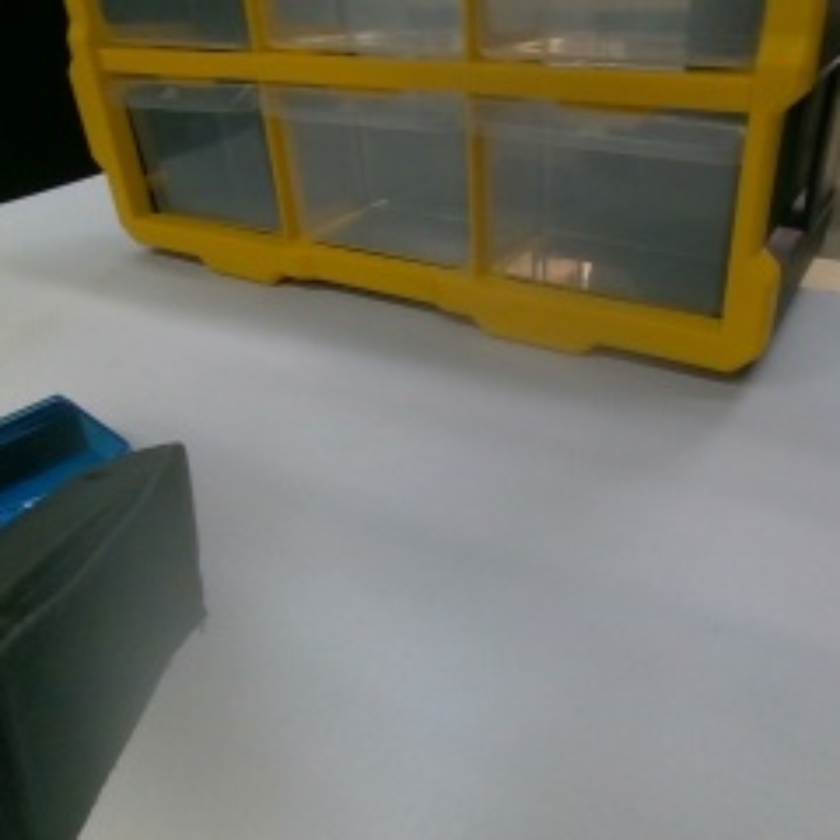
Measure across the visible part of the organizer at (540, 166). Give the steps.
Actual span ≈ 40.3 cm
Edge pixels: (110, 185), (831, 185)
Span in the image = 831 - 110 = 721 px
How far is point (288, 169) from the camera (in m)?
0.400
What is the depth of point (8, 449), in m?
0.270
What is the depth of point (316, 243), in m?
0.414
